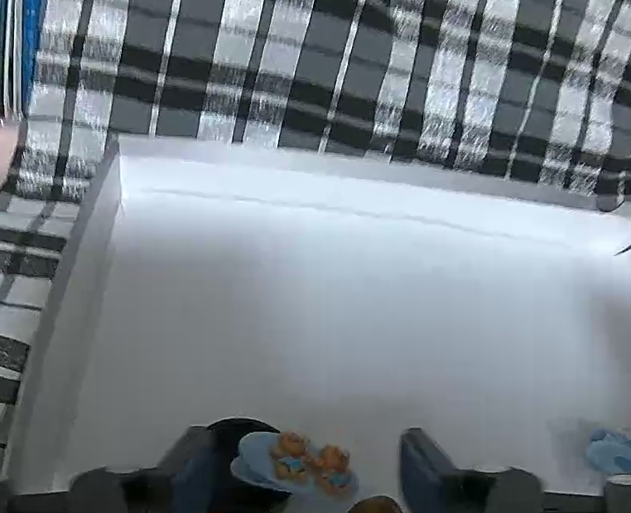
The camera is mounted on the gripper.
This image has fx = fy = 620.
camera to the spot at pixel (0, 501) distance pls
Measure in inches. About 3.1 inches
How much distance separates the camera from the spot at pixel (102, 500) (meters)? About 0.082 meters
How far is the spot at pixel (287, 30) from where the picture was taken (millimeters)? About 283 millimeters
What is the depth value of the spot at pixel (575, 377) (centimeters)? About 24.9 centimeters
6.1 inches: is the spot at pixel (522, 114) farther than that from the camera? Yep
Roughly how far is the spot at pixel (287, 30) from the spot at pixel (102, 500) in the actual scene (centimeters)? About 24.8 centimeters
